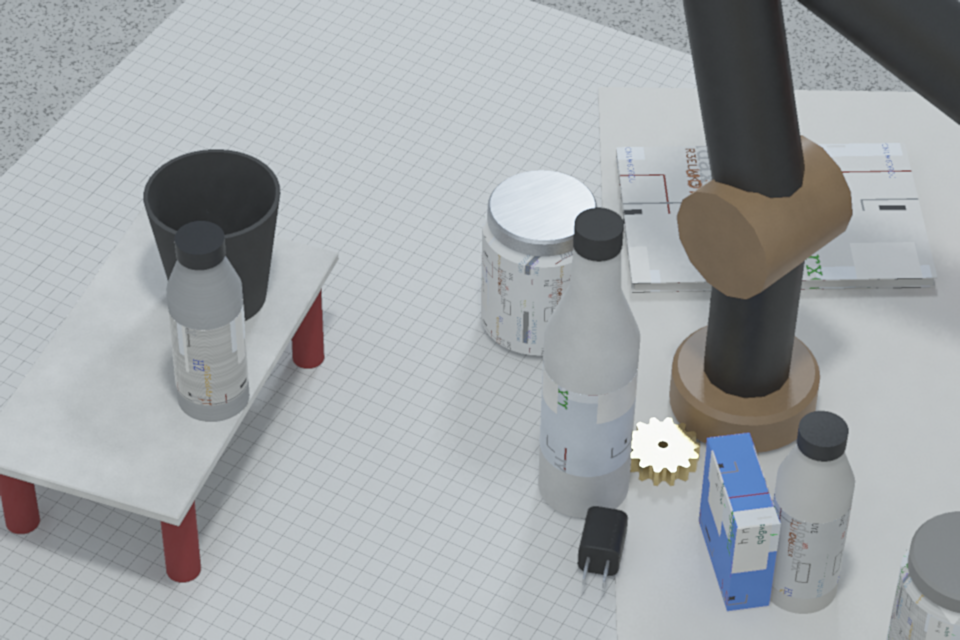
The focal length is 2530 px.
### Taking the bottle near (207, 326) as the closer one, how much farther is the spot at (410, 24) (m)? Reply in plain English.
Just about 0.49m.

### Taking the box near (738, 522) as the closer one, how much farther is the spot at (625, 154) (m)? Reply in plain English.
Just about 0.35m.

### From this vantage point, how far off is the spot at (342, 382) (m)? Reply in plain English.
The camera is 1.74m from the spot at (342, 382).

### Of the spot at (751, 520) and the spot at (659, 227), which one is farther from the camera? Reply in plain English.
The spot at (659, 227), I'd say.

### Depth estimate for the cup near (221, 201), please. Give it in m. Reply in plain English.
1.67m or so.

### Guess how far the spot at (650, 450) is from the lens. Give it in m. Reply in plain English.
It's roughly 1.67m from the lens.

